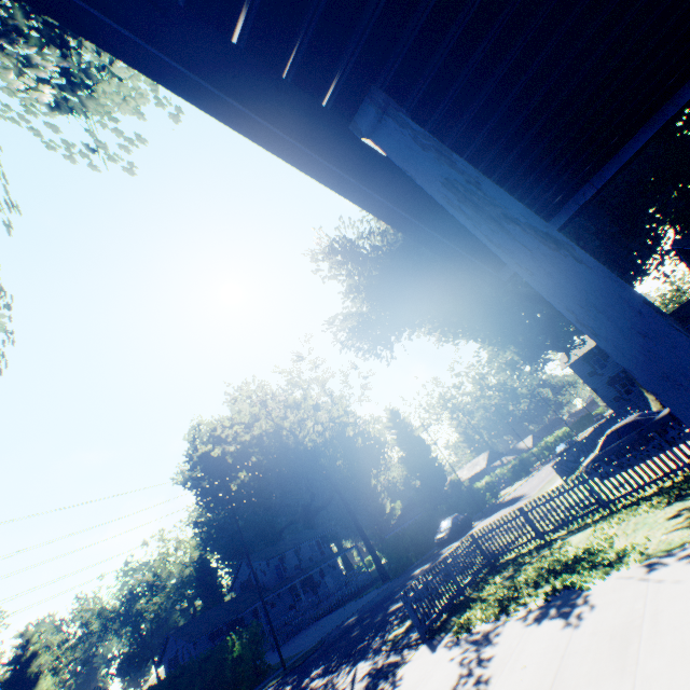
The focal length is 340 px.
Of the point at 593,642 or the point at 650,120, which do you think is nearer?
the point at 650,120

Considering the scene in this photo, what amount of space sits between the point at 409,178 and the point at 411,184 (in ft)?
0.23

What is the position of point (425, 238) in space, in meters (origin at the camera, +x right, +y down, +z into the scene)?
(0.86, -1.13, 3.69)

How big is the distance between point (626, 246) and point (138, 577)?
9642 cm

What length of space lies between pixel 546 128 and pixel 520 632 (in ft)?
29.3

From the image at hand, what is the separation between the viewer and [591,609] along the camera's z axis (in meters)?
6.23

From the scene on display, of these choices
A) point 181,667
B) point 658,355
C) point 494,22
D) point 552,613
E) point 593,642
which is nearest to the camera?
point 658,355

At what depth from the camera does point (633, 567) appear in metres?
6.74

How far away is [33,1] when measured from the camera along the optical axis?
2170mm

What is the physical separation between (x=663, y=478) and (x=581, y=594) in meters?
6.71

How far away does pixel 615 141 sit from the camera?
11.1 feet

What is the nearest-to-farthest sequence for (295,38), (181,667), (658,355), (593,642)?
(658,355) → (295,38) → (593,642) → (181,667)

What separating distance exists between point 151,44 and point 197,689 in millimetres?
34508

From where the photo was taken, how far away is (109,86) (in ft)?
17.6

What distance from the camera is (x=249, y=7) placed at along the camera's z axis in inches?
54.4

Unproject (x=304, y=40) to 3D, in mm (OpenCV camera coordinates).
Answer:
(-182, -1372, 1554)

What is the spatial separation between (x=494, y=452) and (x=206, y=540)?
190 ft

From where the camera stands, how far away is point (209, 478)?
6131cm

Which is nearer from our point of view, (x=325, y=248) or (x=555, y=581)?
(x=555, y=581)

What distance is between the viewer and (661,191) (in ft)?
71.7

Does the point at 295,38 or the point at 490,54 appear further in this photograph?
the point at 490,54

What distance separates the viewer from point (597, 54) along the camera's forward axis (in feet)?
8.00

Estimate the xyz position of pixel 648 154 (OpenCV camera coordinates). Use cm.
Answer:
(1754, -1100, 1994)
